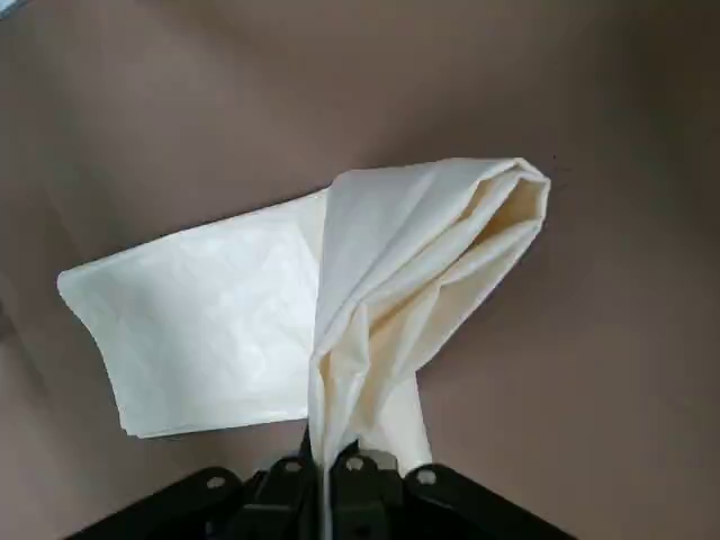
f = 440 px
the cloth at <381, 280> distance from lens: 0.135 m.
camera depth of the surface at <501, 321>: 0.437 m.
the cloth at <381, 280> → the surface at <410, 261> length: 0.011 m.
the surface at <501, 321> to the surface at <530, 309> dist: 0.030 m.
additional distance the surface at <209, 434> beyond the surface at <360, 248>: 0.393 m.
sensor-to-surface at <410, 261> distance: 0.138 m.
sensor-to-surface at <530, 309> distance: 0.429 m.
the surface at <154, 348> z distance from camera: 0.532 m.
